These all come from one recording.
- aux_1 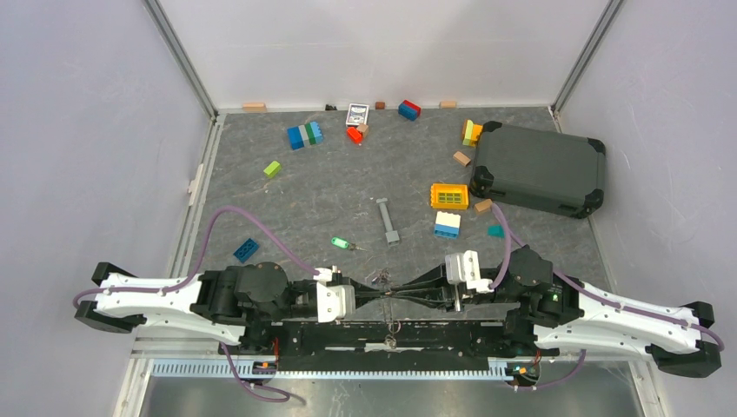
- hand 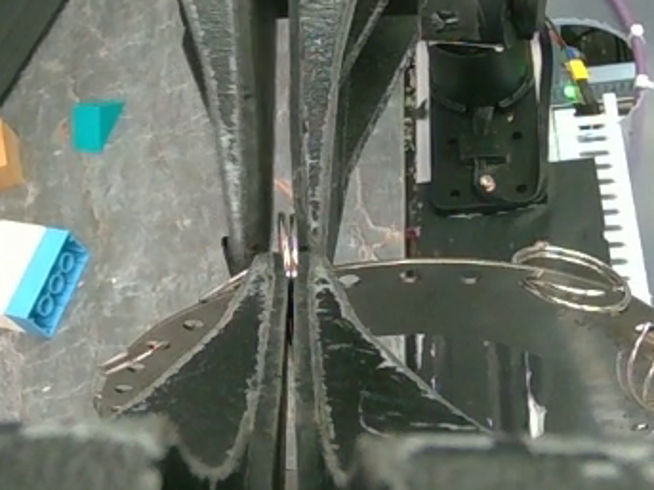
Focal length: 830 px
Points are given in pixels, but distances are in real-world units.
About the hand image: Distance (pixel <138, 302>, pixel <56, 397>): 3.0 inches
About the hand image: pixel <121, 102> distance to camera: 24.8 inches
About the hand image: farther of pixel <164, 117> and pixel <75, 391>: Pixel <164, 117>
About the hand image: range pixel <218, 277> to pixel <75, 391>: 4.4 inches
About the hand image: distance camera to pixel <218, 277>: 20.9 inches
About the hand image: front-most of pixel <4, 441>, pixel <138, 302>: Pixel <4, 441>
